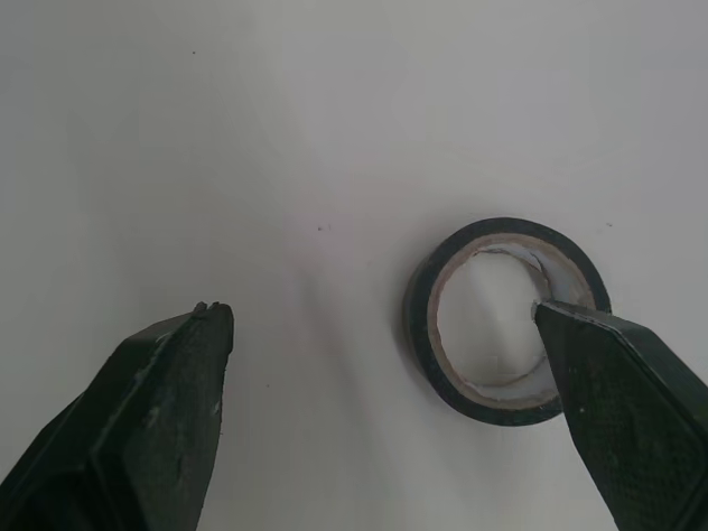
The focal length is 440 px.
Could you estimate how far the black tape roll seen at (504, 320) is from the camera? Maybe 12.4 cm.
Work out how far point (241, 14) is from the camera's viewpoint. The camera is 13.3 cm from point (241, 14).
Less than 8 cm from the camera: is that where point (378, 201) is? no
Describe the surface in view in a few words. A plain, whitish, smooth-looking surface.
how far between the black tape roll seen at (504, 320) and point (586, 311) They're about 3.9 cm apart.
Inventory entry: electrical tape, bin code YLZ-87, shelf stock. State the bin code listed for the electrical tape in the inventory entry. The bin code listed for the electrical tape is YLZ-87.
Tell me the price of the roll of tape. Can't tell from the photo.
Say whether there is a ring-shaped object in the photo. Yes, there is a ring-shaped object in the photo.
